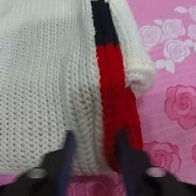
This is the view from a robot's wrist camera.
In this picture, how far from the camera is the point at (140, 112), in centimeters? Just the number.
Answer: 15.2
In this picture, how far from the camera is the folded-in sleeve @ (125, 29), in centimeters? Just the number.
Answer: 13.5
In this picture, how far from the camera is the point at (6, 159), in centimeters? Just the number.
Answer: 12.7
In this picture, how far from the camera is the point at (70, 37), in centimeters? Just the number.
Answer: 14.6
In this picture, how far from the camera is the point at (44, 118), in centimeters? Just the number.
Answer: 12.7
In this picture, how far from the camera is the point at (1, 168), in centimeters? Just the number.
Answer: 12.9
what depth is the point at (12, 121) at
(Unit: centimeters) Just the number.
Answer: 13.2
how far away is the folded-in sleeve @ (125, 29) from the point at (51, 5)
(Unit: centimeters) Just the number.
Answer: 8.9
